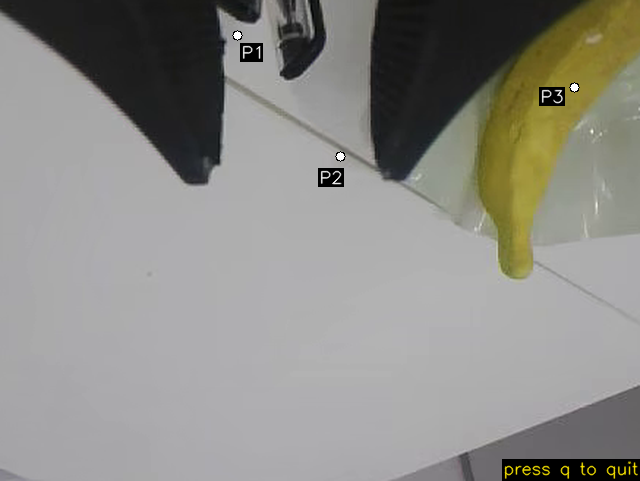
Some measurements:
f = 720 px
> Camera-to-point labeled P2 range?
Roughly 417 mm from the viewpoint.
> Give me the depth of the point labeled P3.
Depth: 345 mm.
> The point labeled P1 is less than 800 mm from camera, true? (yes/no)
Yes
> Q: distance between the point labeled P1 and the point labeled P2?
Close to 99 mm.
